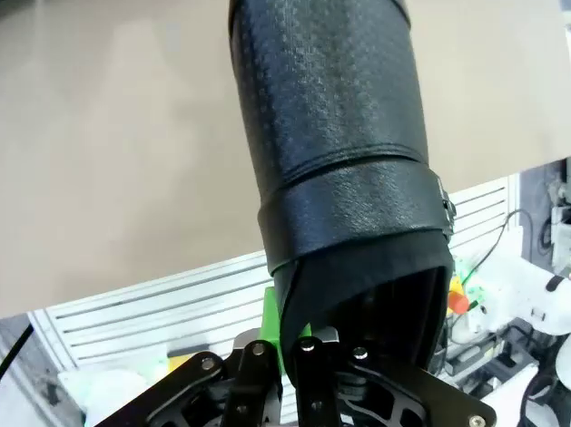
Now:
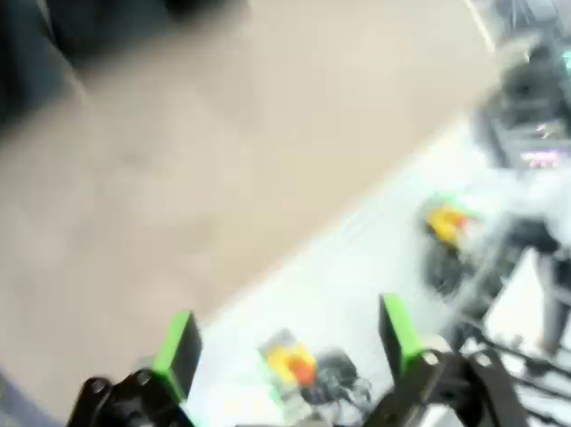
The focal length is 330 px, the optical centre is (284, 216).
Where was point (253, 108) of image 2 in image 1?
[216, 68]
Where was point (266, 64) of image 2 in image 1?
hidden
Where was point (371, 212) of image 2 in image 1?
hidden
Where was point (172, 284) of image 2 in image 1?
[59, 235]
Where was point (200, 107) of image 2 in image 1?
[151, 50]
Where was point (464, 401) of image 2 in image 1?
on the gripper
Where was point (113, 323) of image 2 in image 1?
[0, 248]
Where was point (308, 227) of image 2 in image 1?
[236, 237]
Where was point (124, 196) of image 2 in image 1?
[42, 124]
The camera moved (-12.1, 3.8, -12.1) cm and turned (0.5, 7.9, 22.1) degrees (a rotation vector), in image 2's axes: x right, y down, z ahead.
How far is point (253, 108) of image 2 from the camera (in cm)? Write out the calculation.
Same point in image 1: (216, 68)
Lens distortion: too large to triangulate
Estimated depth ≈ 41.6 cm
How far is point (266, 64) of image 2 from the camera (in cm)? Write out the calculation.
Same point in image 1: hidden, so can't triangulate
Estimated depth ≈ 41.6 cm
